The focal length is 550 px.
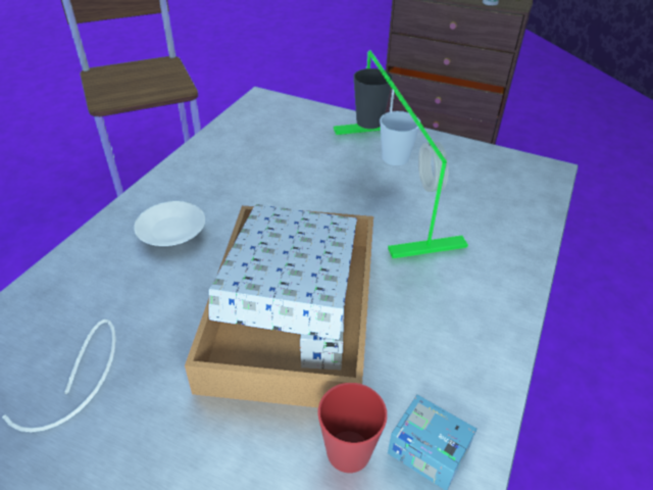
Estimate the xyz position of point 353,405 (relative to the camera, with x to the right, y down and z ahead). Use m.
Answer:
(0.038, 0.226, 0.774)

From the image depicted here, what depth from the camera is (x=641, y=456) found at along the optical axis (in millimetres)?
1625

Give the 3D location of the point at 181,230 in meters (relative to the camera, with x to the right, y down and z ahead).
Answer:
(-0.299, -0.030, 1.131)

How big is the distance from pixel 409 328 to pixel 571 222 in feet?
5.778

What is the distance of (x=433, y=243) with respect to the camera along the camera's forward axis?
110.3 cm

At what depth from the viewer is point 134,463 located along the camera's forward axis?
0.769m

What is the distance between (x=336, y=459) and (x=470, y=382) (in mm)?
267

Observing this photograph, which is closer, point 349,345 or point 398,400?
point 398,400

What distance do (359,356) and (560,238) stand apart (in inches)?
22.49

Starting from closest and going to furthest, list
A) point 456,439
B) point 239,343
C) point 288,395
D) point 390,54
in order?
point 456,439, point 288,395, point 239,343, point 390,54

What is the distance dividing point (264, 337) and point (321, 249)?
17.9 centimetres

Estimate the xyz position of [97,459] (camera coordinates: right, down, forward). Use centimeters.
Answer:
(-32.2, 30.2, 77.2)

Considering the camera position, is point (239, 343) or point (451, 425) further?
point (239, 343)

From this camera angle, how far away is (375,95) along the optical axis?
47.85 inches

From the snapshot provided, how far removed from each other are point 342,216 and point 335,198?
0.687 feet

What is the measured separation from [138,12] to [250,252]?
191.6cm

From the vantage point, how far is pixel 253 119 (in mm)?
1473

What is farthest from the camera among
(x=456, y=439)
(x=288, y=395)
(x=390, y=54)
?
(x=390, y=54)

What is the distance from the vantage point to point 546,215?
1.195 metres

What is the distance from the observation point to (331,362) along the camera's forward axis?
0.874m

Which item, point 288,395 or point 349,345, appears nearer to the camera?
point 288,395

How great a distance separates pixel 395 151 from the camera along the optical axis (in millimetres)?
1197

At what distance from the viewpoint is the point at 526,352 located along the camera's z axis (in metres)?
0.923
